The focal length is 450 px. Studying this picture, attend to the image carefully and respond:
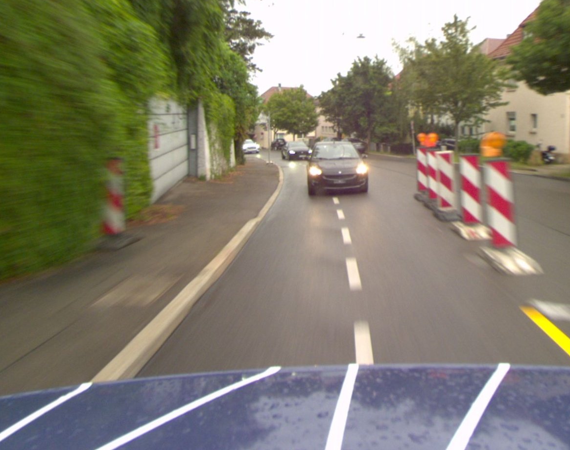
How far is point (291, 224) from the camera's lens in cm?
897

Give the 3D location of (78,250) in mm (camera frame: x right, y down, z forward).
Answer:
(-2340, 236, 5821)

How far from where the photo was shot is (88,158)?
566cm

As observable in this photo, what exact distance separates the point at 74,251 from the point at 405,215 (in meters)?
5.90

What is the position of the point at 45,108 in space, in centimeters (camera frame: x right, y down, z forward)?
(-243, -124, 494)

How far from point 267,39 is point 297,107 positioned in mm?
31923

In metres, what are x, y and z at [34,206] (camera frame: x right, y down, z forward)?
(-2.47, -0.24, 5.02)

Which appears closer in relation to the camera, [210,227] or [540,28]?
[210,227]

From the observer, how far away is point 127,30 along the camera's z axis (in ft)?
23.8

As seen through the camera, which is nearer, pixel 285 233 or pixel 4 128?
pixel 4 128

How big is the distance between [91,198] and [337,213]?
17.3ft

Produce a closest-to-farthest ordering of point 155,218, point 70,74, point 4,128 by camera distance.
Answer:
point 4,128 → point 70,74 → point 155,218

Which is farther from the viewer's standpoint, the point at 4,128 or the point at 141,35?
the point at 141,35

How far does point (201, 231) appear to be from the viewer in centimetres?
811

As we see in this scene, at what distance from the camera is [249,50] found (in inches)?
991

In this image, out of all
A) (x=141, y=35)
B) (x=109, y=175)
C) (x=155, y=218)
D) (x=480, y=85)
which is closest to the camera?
(x=109, y=175)

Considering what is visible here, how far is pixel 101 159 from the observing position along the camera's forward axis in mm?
6143

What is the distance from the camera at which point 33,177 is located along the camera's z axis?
16.2 feet

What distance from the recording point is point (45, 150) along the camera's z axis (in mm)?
4960

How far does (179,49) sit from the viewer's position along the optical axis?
1137 centimetres

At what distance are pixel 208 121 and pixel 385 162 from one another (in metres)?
14.4

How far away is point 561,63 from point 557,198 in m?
4.34

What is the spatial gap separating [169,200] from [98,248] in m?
5.23
